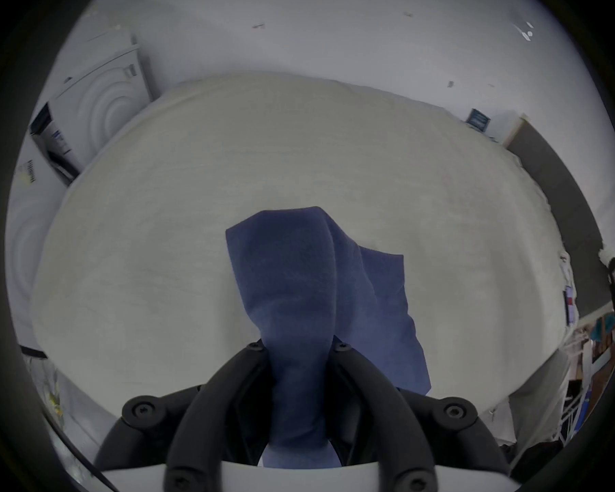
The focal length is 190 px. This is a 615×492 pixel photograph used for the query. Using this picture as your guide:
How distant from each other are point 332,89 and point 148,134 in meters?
0.65

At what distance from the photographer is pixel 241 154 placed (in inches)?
13.18

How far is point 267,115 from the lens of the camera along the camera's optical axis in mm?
416

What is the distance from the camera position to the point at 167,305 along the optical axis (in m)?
0.20

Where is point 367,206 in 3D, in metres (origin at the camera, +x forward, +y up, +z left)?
(0.301, 0.064, -0.097)

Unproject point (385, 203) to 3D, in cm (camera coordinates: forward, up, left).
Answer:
(30.9, 7.3, -13.3)

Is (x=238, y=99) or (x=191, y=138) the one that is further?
(x=238, y=99)

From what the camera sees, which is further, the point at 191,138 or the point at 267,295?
the point at 191,138

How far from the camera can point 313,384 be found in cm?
8.2

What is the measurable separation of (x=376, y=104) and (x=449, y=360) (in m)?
0.75

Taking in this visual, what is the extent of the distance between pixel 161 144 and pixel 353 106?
0.56 meters

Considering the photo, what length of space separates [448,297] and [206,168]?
47.2 centimetres

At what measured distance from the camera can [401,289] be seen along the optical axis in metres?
0.24

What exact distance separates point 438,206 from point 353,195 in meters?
0.19

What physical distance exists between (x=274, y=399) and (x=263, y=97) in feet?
2.28

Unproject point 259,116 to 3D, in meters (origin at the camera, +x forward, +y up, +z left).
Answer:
(0.413, 0.331, 0.119)

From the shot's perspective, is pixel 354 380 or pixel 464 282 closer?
pixel 354 380

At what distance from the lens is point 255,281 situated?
0.10 m

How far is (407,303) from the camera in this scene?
0.770 feet

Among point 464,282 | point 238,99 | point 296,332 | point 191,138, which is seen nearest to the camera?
point 296,332

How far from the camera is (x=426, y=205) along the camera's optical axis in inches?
12.62

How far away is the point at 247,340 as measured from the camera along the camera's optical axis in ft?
0.65

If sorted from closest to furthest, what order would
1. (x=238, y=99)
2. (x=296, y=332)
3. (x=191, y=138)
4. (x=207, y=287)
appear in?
(x=296, y=332), (x=207, y=287), (x=191, y=138), (x=238, y=99)
